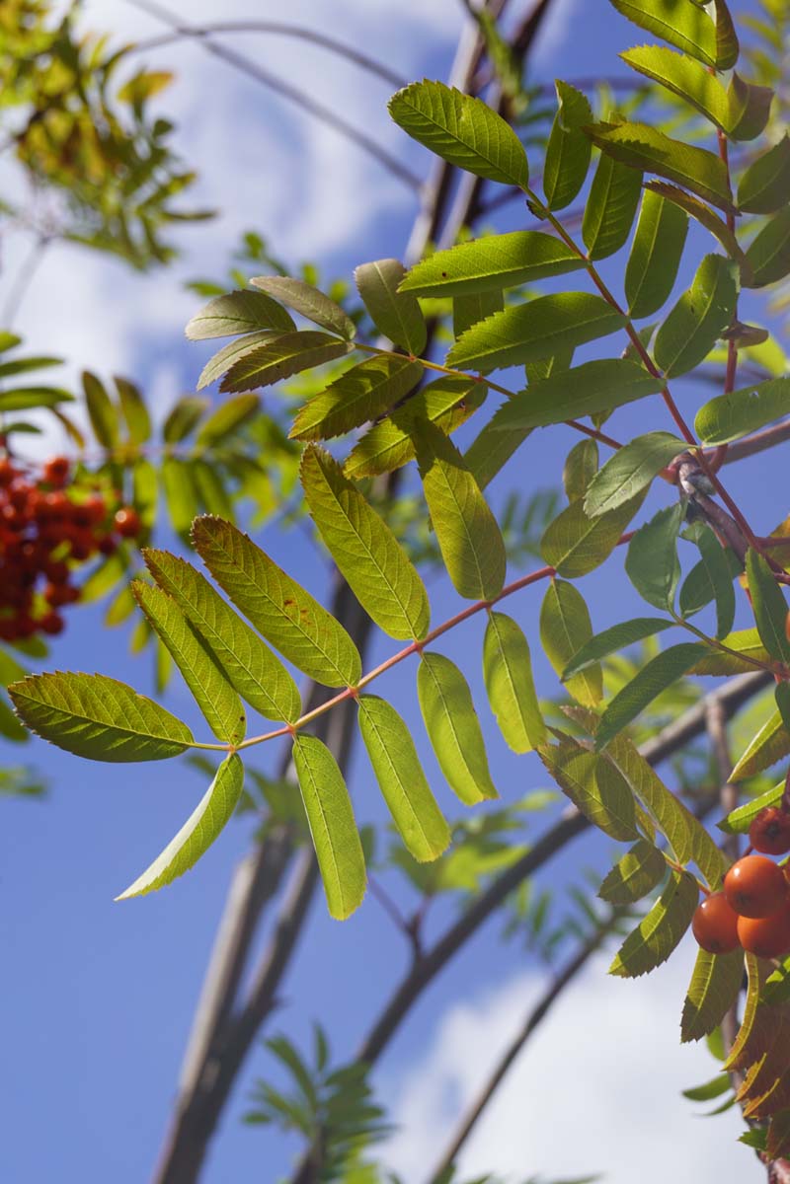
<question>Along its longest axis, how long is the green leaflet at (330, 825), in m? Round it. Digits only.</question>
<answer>0.04</answer>
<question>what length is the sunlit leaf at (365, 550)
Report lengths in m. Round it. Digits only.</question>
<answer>0.05</answer>
